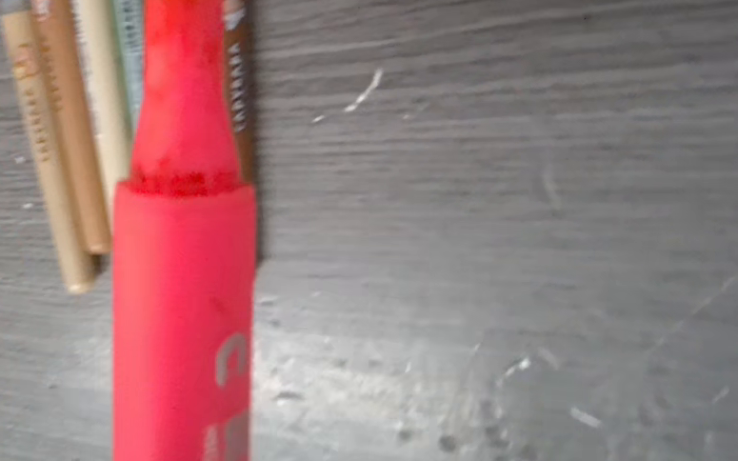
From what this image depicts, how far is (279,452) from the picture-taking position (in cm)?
19.7

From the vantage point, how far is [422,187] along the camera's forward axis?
6.43 inches

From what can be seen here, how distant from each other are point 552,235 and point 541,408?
42mm

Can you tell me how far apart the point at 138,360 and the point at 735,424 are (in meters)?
0.15

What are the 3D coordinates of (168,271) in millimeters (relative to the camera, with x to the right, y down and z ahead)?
(-19, 4, 59)

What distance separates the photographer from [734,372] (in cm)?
16.9

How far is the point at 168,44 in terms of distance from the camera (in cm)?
5.9

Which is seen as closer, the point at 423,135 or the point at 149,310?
the point at 149,310

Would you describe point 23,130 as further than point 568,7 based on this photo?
Yes

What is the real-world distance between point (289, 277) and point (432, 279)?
3.6 centimetres

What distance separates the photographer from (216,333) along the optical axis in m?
0.06

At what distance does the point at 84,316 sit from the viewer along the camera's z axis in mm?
193

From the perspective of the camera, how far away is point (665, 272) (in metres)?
0.16

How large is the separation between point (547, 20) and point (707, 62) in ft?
0.10

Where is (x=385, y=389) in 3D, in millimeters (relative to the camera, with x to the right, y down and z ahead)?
(2, 39, 184)

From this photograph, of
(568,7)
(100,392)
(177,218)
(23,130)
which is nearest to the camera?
(177,218)

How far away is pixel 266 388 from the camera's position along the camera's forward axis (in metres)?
0.19
